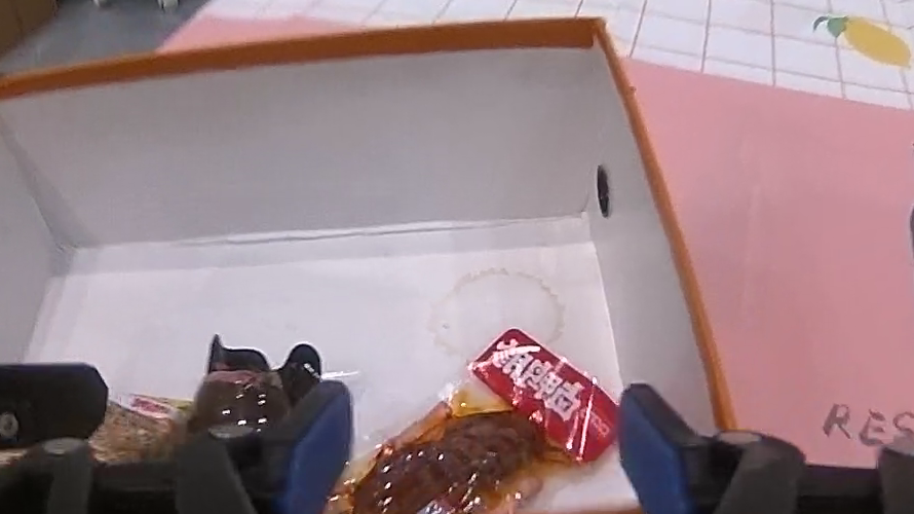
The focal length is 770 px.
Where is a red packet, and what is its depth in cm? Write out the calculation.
Position in the image: (519, 369)
Edge pixels: (529, 418), (572, 367)
Size in pixels = sqrt((572 - 529)**2 + (418 - 367)**2) = 67 px
Real size ~ 2.7 cm
Depth = focal length * real size / size in pixels = 770 * 2.7 / 67 = 31.0 cm
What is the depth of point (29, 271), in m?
0.350
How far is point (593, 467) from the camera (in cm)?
28.9
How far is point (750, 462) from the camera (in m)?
0.089
